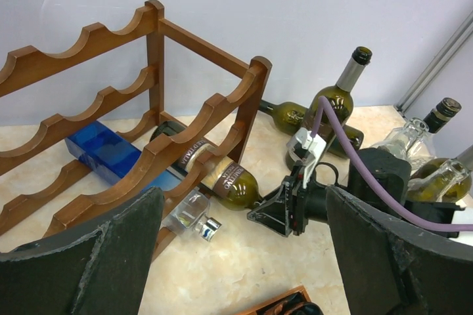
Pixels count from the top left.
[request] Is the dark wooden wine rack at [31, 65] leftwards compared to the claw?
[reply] Yes.
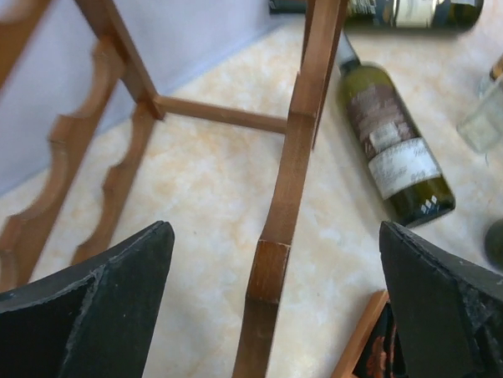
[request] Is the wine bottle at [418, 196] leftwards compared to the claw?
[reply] No.
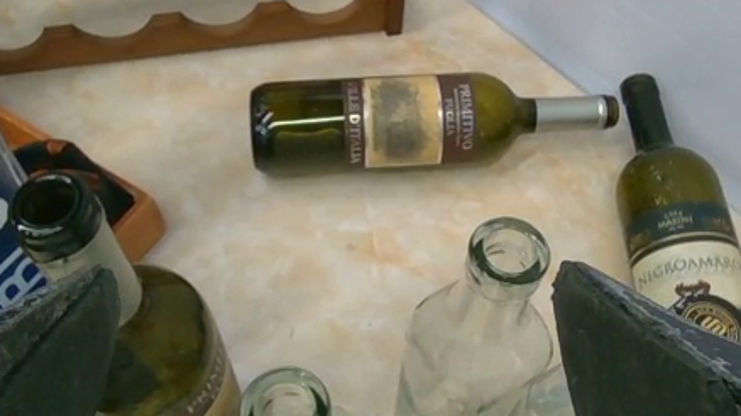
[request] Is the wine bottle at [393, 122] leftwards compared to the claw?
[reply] No.
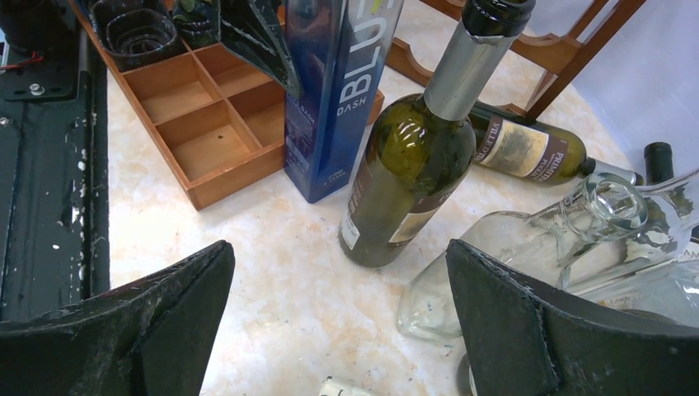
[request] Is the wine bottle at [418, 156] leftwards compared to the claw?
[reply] No.
